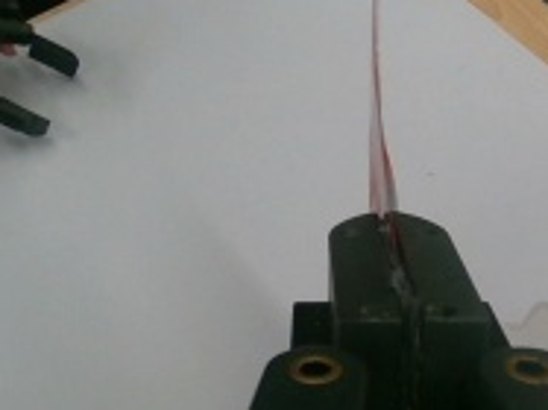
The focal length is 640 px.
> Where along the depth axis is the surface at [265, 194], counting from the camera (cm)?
Roughly 45.5 cm from the viewpoint.
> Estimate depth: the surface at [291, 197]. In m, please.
It's 0.450 m away.
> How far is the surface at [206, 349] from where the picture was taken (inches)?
Looks like 15.7 in.
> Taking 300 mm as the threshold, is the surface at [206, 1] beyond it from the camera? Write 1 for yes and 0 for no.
1
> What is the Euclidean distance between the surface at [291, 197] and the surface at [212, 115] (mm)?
104 mm or so.
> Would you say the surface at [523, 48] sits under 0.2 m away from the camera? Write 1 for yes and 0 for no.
0
